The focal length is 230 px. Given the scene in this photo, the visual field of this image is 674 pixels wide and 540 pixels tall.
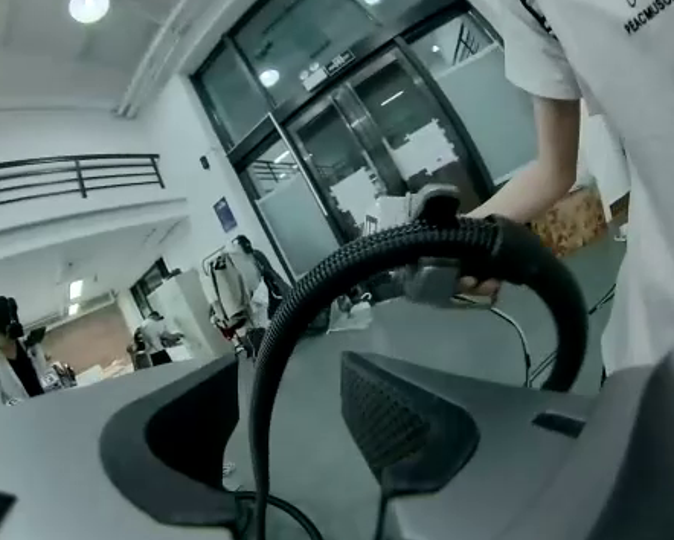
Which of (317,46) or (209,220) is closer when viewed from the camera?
(317,46)

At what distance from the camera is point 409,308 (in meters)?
2.42

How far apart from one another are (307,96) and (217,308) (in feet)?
9.99

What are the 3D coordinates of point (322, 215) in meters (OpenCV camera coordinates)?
(-0.176, -0.690, 2.889)

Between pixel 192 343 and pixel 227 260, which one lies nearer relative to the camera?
pixel 227 260

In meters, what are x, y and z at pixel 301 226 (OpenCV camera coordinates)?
(-0.475, -0.585, 3.039)

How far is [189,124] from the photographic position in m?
2.59

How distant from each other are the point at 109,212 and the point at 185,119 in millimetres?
1824

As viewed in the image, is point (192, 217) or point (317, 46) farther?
point (192, 217)

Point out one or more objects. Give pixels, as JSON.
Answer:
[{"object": "hose", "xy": [420, 244]}]

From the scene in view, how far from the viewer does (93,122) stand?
1996mm

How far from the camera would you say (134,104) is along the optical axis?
8.023 feet

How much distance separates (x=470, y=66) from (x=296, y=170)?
7.764ft

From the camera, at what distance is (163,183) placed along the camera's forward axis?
10.085ft

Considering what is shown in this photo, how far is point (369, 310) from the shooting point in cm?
286.3

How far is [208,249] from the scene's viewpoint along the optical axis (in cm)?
327.1

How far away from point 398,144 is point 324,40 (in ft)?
5.48

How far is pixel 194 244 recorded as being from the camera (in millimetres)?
3349
